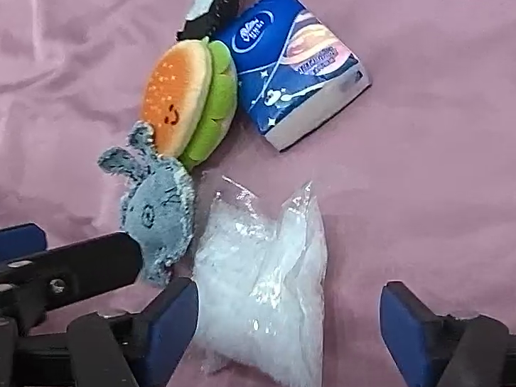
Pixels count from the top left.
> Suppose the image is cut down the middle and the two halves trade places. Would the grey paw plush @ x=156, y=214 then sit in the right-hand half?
yes
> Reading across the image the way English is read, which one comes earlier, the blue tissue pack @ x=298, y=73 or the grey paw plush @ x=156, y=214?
the grey paw plush
